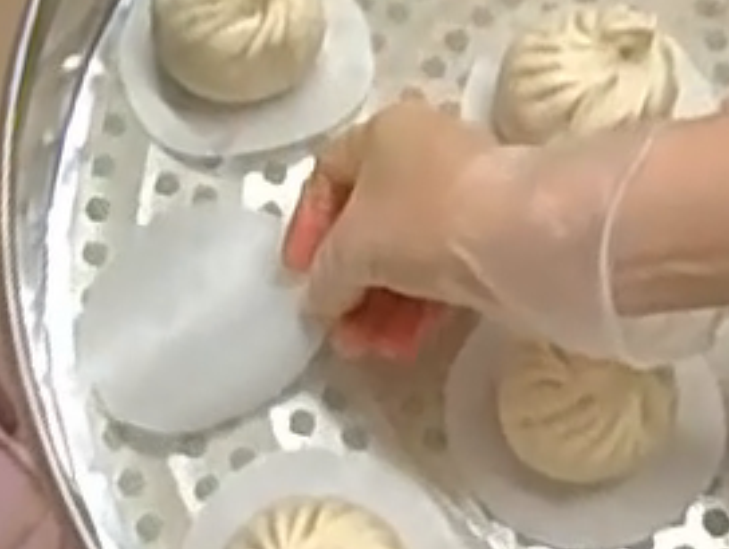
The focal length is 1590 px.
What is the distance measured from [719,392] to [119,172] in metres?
0.232

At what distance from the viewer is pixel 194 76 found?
0.587 m

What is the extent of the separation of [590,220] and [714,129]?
0.136ft

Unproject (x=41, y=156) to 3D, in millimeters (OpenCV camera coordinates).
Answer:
(-123, -45, 600)

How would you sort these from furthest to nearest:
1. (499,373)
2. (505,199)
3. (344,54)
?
(344,54), (499,373), (505,199)

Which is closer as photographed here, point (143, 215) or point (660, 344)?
point (660, 344)

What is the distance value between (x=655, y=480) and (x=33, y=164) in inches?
10.16

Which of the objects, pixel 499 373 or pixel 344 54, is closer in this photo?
pixel 499 373

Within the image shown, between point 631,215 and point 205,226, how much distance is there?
0.199m

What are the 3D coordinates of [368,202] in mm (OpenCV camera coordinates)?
(1, -22, 494)

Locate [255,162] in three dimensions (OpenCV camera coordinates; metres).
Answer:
(-0.041, -0.042, 0.597)

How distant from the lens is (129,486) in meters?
0.559

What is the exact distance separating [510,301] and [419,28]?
191 mm

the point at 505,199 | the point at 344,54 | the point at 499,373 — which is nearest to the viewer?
the point at 505,199

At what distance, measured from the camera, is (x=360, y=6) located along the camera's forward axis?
628 mm

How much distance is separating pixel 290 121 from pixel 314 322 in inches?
3.62

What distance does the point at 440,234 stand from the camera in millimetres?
471

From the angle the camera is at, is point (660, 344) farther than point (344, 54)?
No

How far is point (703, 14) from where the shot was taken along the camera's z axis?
2.067ft

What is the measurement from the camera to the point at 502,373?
549 millimetres

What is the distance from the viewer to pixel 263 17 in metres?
0.560

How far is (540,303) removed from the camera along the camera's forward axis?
0.462 meters

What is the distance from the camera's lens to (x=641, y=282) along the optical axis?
0.453 meters
